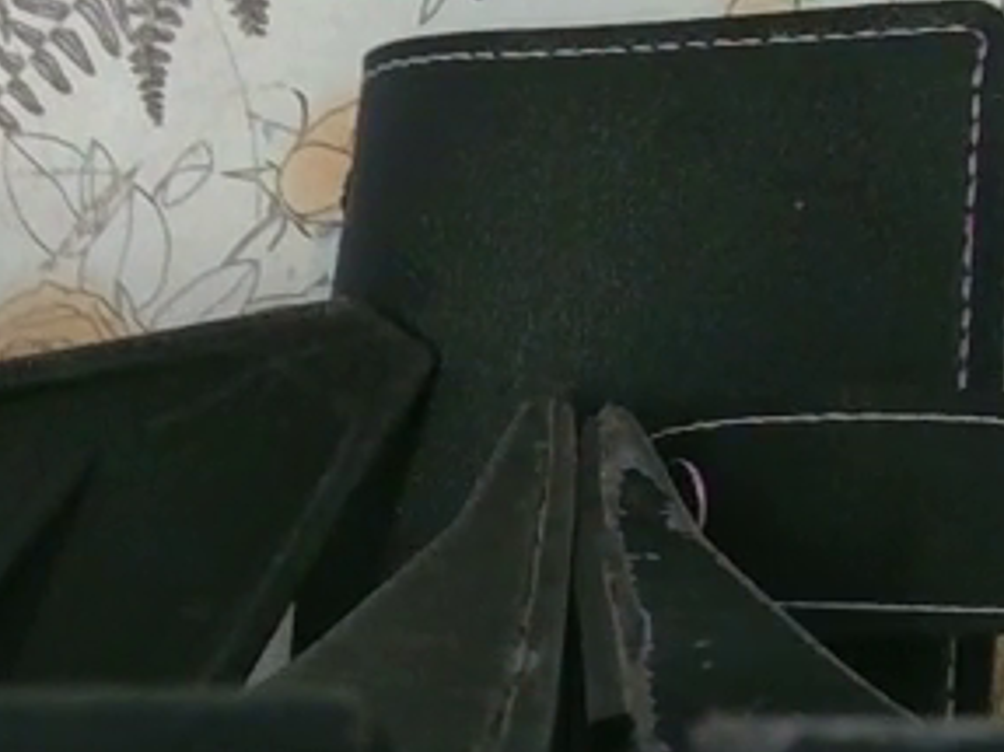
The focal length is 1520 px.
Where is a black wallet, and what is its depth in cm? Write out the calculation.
Position in the image: (673, 229)
Edge pixels: (338, 288), (1002, 362)
Size in pixels = √((1002 - 338)² + (362 - 288)²) = 668 px
Actual size ≈ 7.6 cm
Distance from the camera = focal length × actual size / size in pixels = 1520 × 7.6 / 668 = 17.3 cm
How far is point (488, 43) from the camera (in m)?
0.182
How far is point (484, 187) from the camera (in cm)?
17.3
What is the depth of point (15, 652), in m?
0.135
